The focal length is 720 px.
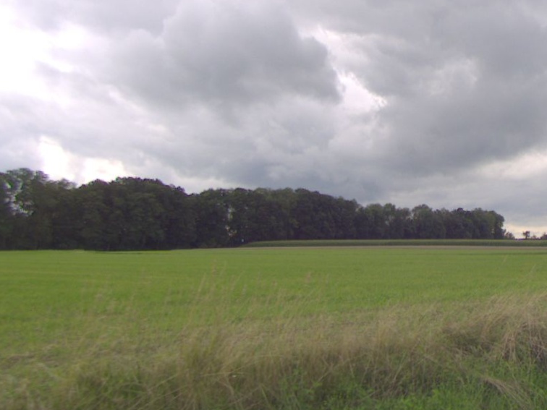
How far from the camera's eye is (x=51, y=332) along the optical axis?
1116cm

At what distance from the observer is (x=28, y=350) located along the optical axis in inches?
356

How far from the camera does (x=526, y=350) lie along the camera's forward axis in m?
6.97

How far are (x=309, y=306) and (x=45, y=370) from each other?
6890 mm

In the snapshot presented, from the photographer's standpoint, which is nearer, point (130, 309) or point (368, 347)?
point (368, 347)

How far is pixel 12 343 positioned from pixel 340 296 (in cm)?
735

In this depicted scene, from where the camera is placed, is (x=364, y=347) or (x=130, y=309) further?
(x=130, y=309)

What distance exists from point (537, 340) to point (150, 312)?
8471mm

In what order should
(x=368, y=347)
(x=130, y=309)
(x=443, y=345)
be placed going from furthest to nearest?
1. (x=130, y=309)
2. (x=443, y=345)
3. (x=368, y=347)

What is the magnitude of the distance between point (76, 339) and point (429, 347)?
5.38m

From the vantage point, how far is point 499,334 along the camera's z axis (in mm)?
7265

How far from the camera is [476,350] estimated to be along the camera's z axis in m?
7.26

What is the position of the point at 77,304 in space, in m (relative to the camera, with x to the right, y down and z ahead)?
(-3.92, 2.02, 16.09)

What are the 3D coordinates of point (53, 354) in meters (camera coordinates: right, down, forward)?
(-2.35, 1.61, 8.58)

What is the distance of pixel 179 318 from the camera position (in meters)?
12.2

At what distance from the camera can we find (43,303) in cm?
1653

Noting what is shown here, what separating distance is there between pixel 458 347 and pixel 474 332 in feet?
1.18

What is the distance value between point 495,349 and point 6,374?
183 inches

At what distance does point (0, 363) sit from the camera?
818 centimetres

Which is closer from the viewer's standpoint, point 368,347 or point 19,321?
point 368,347

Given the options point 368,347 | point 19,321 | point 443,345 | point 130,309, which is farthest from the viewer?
point 130,309

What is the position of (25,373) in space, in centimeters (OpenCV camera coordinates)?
(-224, 152, 728)

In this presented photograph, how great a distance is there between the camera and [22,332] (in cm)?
1124
